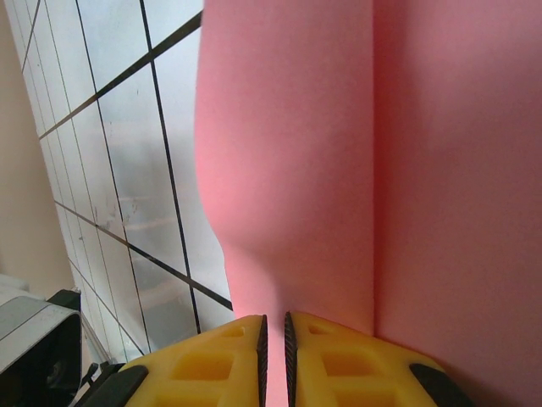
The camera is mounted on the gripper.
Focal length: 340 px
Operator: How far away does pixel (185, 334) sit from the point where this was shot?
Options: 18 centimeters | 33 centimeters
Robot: 18 centimeters
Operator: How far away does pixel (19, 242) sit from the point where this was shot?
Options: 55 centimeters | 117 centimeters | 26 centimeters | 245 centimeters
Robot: 55 centimeters
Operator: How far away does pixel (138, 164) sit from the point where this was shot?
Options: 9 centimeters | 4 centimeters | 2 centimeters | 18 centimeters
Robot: 18 centimeters
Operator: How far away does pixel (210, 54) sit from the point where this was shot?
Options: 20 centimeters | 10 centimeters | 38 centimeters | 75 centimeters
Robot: 10 centimeters
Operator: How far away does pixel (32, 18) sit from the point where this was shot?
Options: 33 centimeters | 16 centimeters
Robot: 33 centimeters
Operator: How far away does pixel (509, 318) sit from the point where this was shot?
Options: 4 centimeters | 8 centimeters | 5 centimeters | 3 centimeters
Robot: 5 centimeters
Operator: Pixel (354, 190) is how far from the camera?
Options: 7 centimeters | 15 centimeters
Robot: 7 centimeters
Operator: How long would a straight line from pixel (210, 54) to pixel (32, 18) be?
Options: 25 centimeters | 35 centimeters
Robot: 35 centimeters
